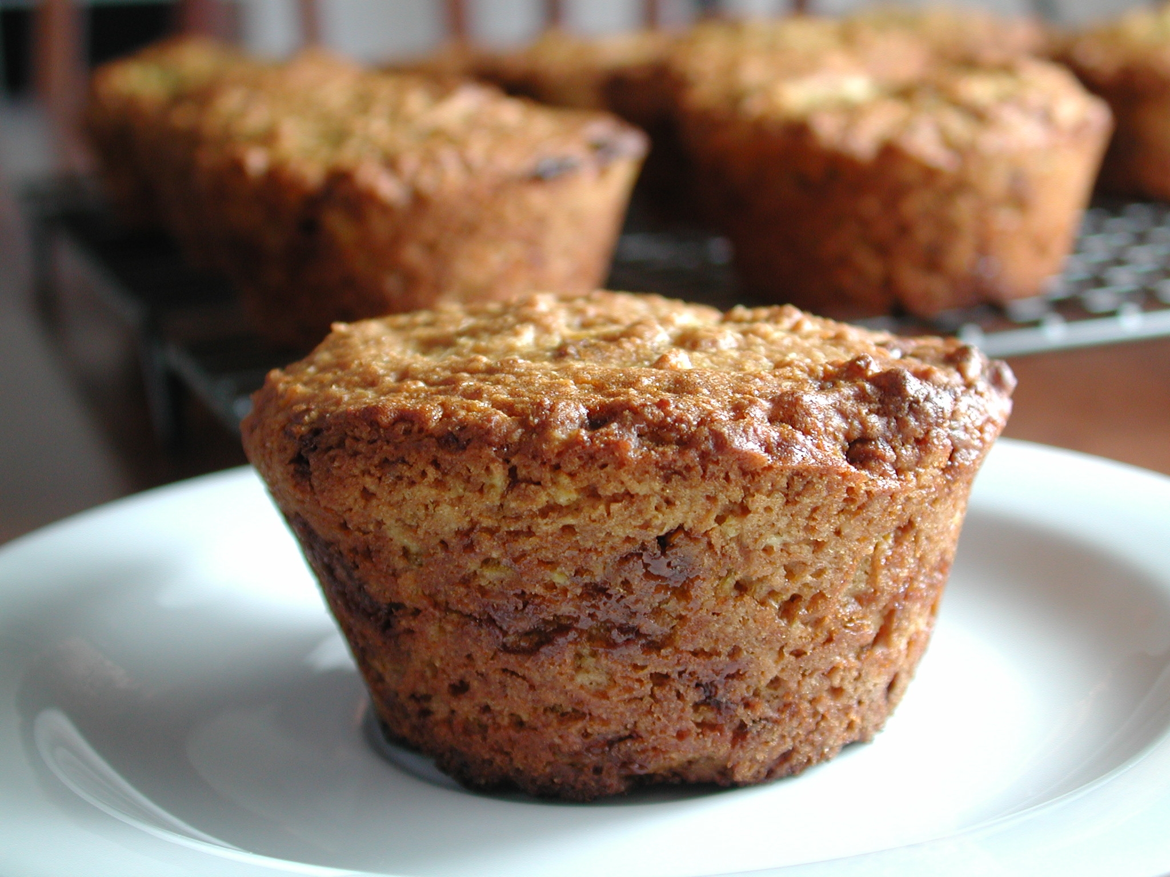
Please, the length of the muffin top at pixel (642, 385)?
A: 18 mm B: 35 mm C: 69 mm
C

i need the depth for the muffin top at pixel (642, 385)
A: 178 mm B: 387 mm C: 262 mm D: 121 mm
A

